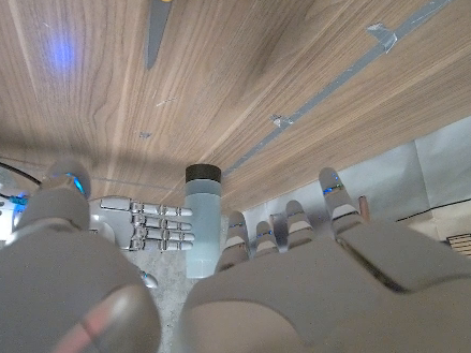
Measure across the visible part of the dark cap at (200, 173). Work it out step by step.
Real size ≈ 8.5 cm
Edges: (186, 173), (221, 173)
Apparent size = 221 − 186 = 35 px
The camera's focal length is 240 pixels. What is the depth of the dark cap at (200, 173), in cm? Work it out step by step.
Distance = focal length × real size ÷ apparent size = 240 × 8.5 ÷ 35 = 58.3 cm
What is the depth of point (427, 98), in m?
0.365
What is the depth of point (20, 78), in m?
0.311
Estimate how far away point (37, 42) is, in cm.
26.4
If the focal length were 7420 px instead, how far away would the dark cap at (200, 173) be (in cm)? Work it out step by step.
Distance = focal length × real size ÷ apparent size = 7420 × 8.5 ÷ 35 = 1802.0 cm
